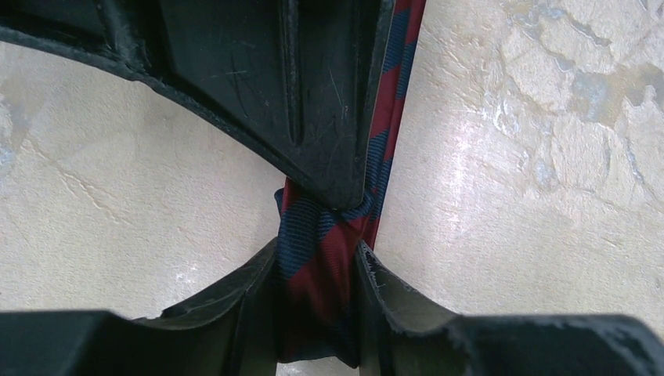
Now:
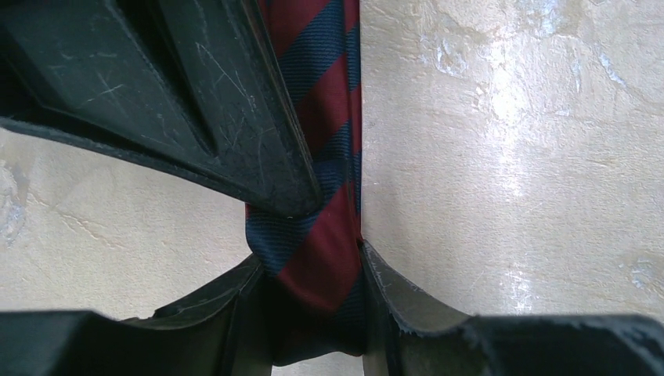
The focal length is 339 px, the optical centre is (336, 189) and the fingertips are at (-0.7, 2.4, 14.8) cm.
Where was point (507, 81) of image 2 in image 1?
[551, 151]
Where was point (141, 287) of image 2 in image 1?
[141, 271]
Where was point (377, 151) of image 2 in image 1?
[424, 186]
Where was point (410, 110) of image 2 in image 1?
[462, 156]
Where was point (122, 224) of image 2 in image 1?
[135, 198]
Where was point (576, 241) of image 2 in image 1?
[580, 307]
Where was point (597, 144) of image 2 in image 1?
[612, 226]
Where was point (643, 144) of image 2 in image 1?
[647, 234]
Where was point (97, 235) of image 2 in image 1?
[101, 204]
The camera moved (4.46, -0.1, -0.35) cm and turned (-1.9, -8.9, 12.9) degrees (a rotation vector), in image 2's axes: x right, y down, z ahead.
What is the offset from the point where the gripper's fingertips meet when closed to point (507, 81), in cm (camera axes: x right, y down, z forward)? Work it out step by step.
Same point in image 1: (551, 151)
Lens distortion: small
Corrected for the turn = (551, 151) rotated by (1.9, 8.9, -12.9) degrees = (617, 75)
Shift in x = 617 - 507 = 110 px
Pixels from centre = 617 - 336 = 281 px
Depth = (focal length × move right - pixels from centre × move ahead) / shift = (339 × 4.46 - 281 × (-0.35)) / 110 = (1511.94 - (-98.35)) / 110 = 1610.29 / 110 = 14.6 cm
Right of the camera = (x - centre x) × depth / focal length = (507 - 336) × 14.6 / 339 = 7.4 cm
Down from the camera = (y - centre y) × depth / focal length = (81 - 189) × 14.6 / 339 = -4.7 cm
From the fingertips = (right, down, depth) - fingertips = (7.4, -4.7, 14.6) - (-0.7, 2.4, 14.8) = (8.1, -7.1, -0.2) cm
Would closing now pinch that exact spot? no
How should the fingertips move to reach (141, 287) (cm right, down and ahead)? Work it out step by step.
Same point in image 1: (141, 271)
Lens distortion: small
Corrected for the turn = (141, 271) rotated by (1.9, 8.9, -12.9) degrees = (226, 287)
Shift in x = 226 - 141 = 85 px
Pixels from centre = 226 - 336 = -110 px
Depth = (focal length × move right - pixels from centre × move ahead) / shift = (339 × 4.46 - (-110) × (-0.35)) / 85 = (1511.94 - 38.5) / 85 = 1473.44 / 85 = 17.3 cm
Right of the camera = (x - centre x) × depth / focal length = (141 - 336) × 17.3 / 339 = -10.0 cm
Down from the camera = (y - centre y) × depth / focal length = (287 - 189) × 17.3 / 339 = 5.0 cm
From the fingertips = (right, down, depth) - fingertips = (-10.0, 5.0, 17.3) - (-0.7, 2.4, 14.8) = (-9.3, 2.6, 2.5) cm
Would closing now pinch that exact spot? no
